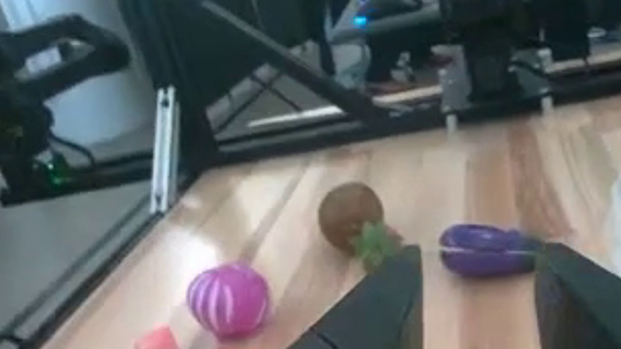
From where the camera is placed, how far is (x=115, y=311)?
556 millimetres

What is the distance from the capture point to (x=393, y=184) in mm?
633

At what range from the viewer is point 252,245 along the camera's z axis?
1.956 feet

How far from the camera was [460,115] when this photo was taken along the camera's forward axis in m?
0.717

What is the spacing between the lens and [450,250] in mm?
439

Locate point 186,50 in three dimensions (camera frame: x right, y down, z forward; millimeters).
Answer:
(-139, -144, 795)

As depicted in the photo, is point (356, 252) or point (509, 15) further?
point (509, 15)

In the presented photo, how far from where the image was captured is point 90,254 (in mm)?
678

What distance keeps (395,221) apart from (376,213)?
4.8 centimetres

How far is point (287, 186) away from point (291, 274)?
192 mm

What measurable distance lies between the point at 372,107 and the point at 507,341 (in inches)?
17.00

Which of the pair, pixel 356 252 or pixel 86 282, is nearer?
pixel 356 252

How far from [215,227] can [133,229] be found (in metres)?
0.098

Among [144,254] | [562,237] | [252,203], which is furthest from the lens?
[252,203]

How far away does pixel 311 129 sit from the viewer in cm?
81.3

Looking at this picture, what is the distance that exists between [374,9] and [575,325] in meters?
1.136

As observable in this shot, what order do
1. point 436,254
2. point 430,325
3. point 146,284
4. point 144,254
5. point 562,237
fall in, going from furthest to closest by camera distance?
point 144,254
point 146,284
point 436,254
point 562,237
point 430,325

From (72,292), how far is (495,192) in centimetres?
36.8

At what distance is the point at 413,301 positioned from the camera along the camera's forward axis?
84 millimetres

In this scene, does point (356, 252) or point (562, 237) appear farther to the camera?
point (356, 252)

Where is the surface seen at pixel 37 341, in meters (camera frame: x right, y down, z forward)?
(-0.203, 0.126, 0.543)

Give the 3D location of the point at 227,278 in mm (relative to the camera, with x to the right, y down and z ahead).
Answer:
(-52, 68, 451)

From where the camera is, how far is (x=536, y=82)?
2.342 ft
